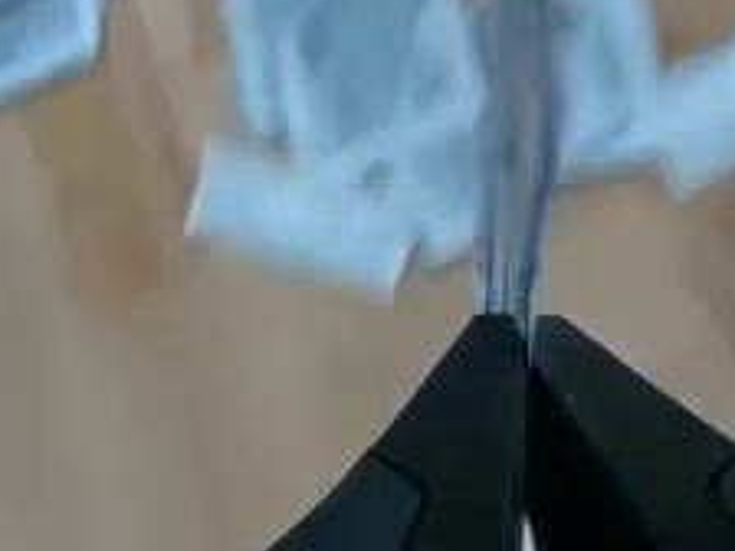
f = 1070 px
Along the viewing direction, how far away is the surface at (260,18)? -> 10.5 inches
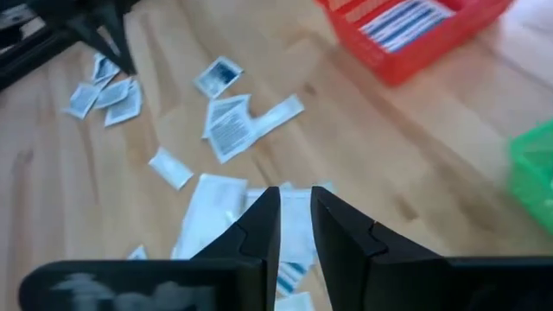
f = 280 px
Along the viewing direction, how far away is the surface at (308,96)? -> 11.1 inches
